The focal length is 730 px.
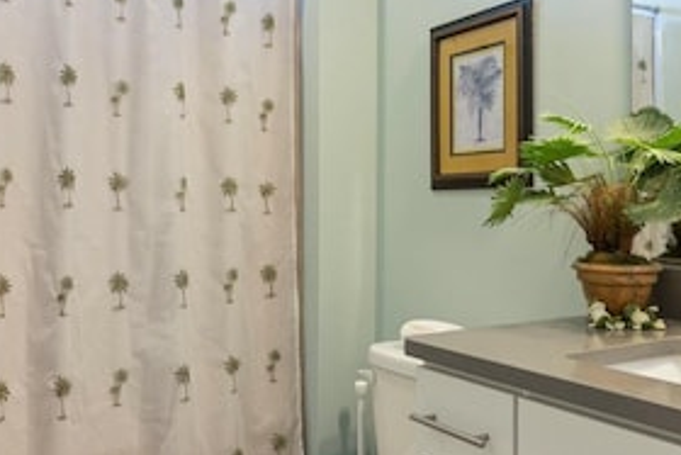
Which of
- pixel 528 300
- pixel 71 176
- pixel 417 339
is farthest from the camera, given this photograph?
pixel 71 176

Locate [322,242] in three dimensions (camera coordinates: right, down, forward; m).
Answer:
(-0.05, 0.05, 2.14)

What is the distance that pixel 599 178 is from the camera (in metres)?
1.35

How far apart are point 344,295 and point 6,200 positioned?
0.92 meters

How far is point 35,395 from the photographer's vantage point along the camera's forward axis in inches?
75.4

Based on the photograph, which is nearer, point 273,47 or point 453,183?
point 453,183

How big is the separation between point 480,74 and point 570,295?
1.99 ft

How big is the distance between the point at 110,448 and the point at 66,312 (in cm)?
39

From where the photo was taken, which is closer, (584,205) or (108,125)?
(584,205)

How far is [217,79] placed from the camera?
7.05 feet

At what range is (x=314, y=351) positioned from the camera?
7.07 feet

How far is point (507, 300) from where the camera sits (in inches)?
66.6

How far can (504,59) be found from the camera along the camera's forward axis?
1.74m

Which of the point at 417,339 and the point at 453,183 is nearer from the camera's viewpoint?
the point at 417,339

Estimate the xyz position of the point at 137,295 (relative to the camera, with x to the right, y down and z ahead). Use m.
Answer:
(-0.55, 0.19, 2.03)

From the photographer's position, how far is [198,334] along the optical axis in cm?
209

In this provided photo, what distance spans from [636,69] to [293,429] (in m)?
1.40

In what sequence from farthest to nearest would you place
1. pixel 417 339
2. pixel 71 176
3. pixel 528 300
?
1. pixel 71 176
2. pixel 528 300
3. pixel 417 339

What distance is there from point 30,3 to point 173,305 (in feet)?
2.75

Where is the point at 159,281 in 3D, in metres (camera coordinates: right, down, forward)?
(-0.50, 0.16, 2.06)

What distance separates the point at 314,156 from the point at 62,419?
993 mm

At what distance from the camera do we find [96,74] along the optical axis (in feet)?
6.58

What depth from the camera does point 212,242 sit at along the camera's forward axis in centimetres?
211
